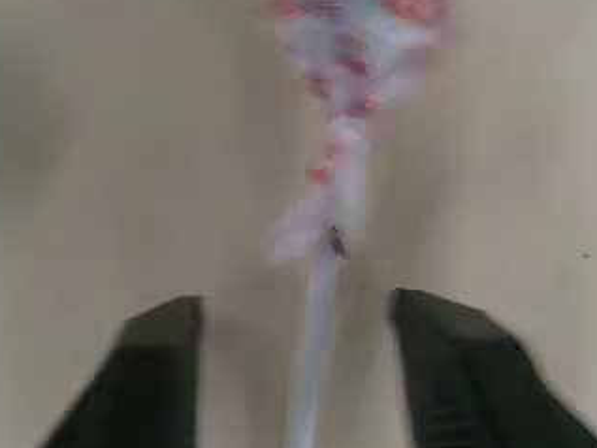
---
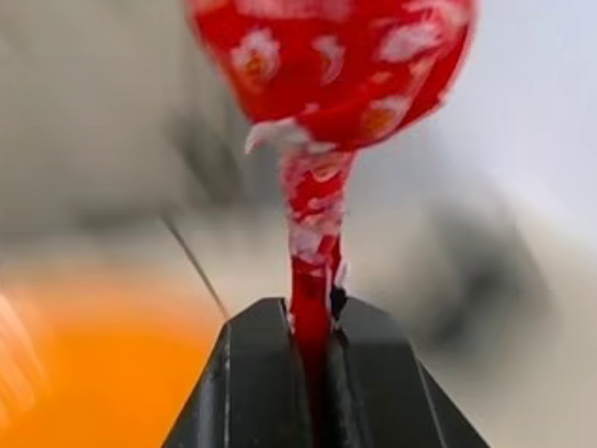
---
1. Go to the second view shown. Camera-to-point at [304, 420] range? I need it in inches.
2.7 in
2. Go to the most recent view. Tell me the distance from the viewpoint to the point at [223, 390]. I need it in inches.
2.8 in
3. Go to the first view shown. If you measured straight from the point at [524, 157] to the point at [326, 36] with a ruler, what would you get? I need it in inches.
1.5 in
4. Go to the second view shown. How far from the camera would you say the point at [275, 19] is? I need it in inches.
2.9 in
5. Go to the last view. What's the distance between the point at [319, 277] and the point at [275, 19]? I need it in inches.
1.1 in
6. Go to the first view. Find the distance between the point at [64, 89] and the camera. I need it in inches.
4.6 in
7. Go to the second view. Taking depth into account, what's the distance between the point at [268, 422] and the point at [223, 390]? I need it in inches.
0.3 in
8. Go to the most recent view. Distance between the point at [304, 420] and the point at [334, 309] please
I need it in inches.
0.7 in
